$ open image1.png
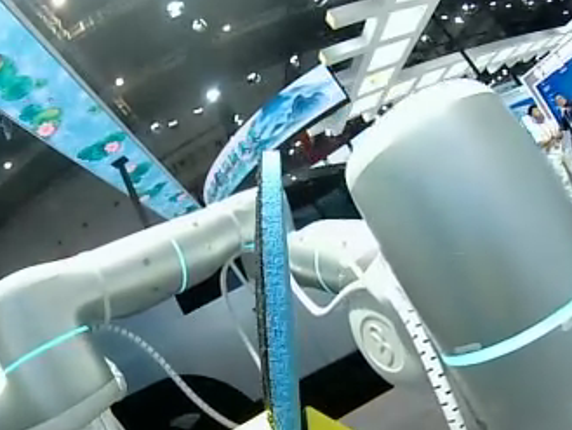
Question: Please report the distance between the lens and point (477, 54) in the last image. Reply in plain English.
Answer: Its depth is about 7.1 m.

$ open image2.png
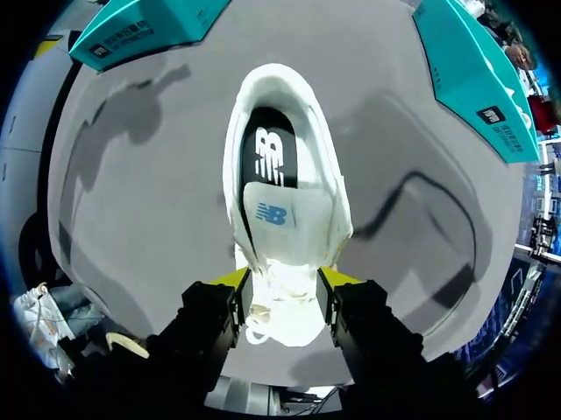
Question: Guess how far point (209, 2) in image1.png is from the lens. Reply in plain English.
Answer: Approximately 5.0 m.

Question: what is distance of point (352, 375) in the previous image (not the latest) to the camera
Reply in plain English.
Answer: Roughly 2.5 m from the viewpoint.

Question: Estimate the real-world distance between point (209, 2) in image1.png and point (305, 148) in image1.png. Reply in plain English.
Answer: It comes to 3.3 m.

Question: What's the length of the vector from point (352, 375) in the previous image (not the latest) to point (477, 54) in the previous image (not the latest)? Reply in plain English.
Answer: Approximately 7.8 m.

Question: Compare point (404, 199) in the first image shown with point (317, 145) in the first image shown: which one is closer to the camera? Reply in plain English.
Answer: It's point (404, 199) in the first image shown.

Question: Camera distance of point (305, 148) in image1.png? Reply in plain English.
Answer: Around 7.0 m.

